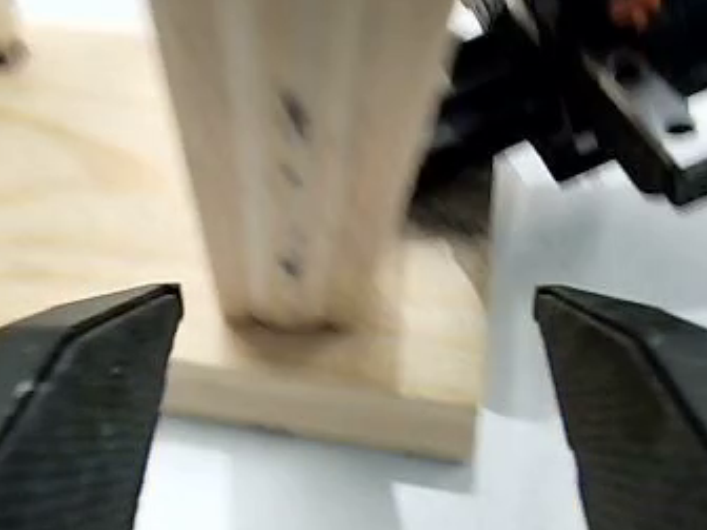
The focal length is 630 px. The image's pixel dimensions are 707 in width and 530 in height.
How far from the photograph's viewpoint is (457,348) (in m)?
0.150

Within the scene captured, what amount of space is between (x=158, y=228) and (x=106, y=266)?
0.017 m

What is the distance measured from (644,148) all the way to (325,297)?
0.077 meters

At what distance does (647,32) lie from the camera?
15.2 cm

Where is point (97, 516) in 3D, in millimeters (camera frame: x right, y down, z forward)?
(-29, 29, 73)

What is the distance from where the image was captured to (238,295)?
0.144 metres

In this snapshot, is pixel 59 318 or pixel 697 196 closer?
pixel 59 318

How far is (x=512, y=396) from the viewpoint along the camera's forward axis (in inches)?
6.48

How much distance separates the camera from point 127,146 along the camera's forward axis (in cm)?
19.7

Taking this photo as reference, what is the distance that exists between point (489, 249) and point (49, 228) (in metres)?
0.120

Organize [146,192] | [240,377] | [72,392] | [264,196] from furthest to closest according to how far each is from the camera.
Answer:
[146,192] > [240,377] > [264,196] > [72,392]

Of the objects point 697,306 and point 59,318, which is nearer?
point 59,318

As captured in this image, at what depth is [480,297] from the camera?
6.26 inches

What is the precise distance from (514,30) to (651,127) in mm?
51

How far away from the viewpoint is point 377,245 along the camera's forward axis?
13.1 cm

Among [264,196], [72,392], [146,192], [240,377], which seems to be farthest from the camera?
[146,192]

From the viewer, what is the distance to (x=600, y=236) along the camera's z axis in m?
0.200

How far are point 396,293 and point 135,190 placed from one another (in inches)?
3.28

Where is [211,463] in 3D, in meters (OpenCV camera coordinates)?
(-0.035, 0.048, 0.155)

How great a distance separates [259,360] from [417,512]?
0.164 feet

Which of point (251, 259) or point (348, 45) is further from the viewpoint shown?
point (251, 259)

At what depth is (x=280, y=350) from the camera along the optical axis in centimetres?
14.9

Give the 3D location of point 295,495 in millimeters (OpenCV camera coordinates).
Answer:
(-14, 54, 149)
